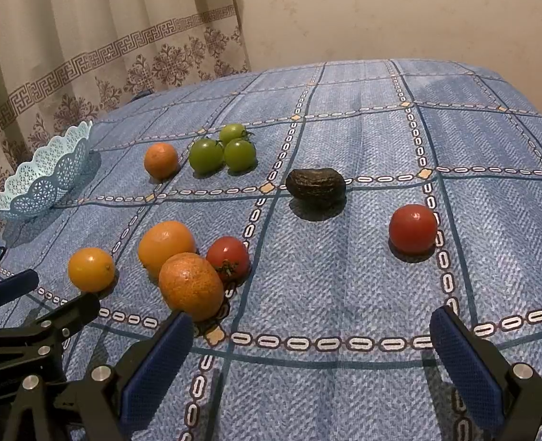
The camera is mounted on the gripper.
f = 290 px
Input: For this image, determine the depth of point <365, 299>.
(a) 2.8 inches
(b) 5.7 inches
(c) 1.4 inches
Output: b
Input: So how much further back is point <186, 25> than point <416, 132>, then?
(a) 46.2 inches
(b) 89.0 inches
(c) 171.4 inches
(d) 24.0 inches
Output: d
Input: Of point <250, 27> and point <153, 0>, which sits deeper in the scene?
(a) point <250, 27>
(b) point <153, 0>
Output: a
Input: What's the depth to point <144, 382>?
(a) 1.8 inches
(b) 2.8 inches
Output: b
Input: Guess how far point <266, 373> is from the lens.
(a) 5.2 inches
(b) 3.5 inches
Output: a
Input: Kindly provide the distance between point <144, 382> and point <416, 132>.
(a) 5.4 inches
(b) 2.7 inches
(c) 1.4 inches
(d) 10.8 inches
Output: d
